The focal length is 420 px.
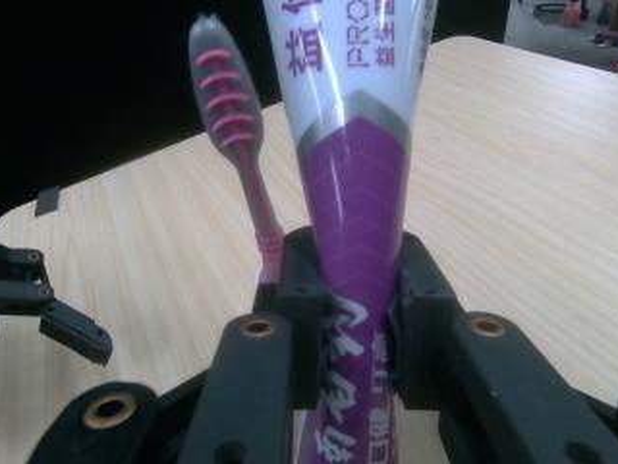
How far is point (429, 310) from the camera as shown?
0.242ft

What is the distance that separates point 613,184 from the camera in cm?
29.7

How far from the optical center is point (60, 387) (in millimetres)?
248

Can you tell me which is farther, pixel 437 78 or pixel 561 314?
pixel 437 78

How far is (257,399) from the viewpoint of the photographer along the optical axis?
0.054 meters

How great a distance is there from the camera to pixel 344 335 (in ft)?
0.267

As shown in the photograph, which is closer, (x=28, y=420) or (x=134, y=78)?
(x=28, y=420)

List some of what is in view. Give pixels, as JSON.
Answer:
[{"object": "toothbrush", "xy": [238, 124]}]

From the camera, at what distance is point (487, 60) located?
477 millimetres

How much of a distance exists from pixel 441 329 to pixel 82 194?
1.366ft

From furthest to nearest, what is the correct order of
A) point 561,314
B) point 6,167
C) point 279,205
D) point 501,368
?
point 6,167
point 279,205
point 561,314
point 501,368

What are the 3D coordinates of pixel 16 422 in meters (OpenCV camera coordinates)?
(-0.166, 0.108, 0.236)

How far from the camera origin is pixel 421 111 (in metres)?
0.418

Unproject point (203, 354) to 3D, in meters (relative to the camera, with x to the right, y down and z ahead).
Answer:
(-0.062, 0.073, 0.249)

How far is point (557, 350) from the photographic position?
0.701 feet

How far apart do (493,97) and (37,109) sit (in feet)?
1.952

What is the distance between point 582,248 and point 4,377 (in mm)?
369

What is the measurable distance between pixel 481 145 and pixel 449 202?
81 mm
